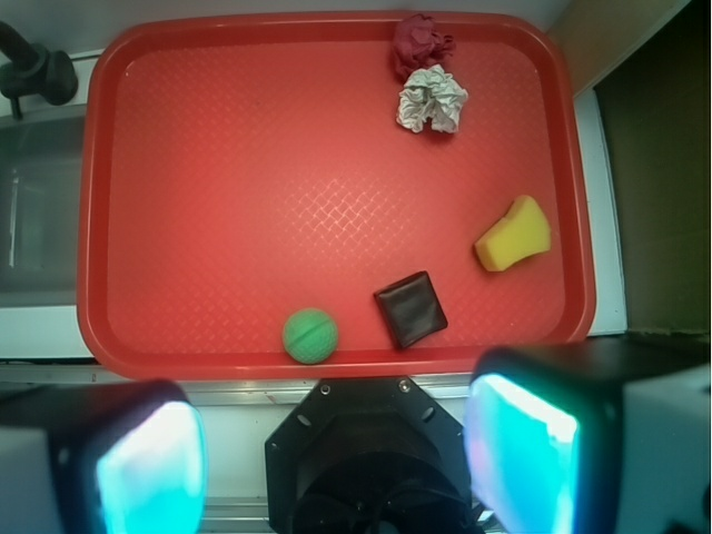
Give me the range from the camera to the spot at pixel 124,195. (Unit: millimeters) Answer in a sentence.

It's 289 millimeters away.

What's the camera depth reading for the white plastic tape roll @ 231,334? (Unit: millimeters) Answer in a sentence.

I don't see a white plastic tape roll.

